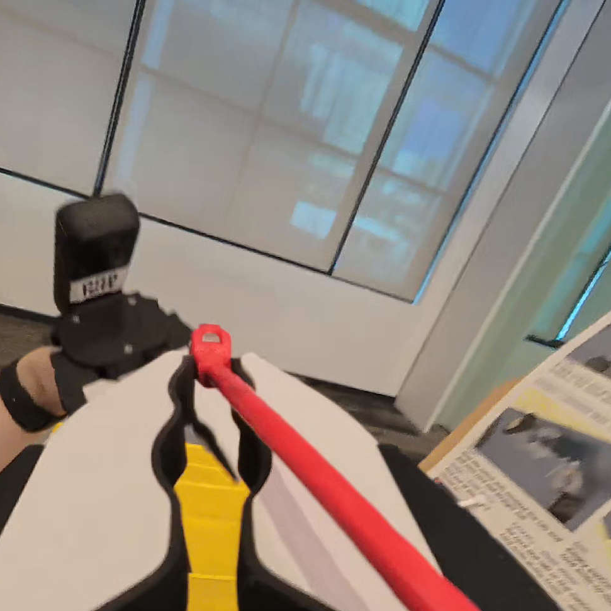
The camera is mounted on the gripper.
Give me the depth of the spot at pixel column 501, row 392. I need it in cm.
54.8

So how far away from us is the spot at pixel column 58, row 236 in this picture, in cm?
26.4

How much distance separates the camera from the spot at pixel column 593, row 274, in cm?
442.3

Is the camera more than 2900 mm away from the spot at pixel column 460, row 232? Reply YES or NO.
YES

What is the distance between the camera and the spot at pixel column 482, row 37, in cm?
343.5

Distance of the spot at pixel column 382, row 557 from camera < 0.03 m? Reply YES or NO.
NO

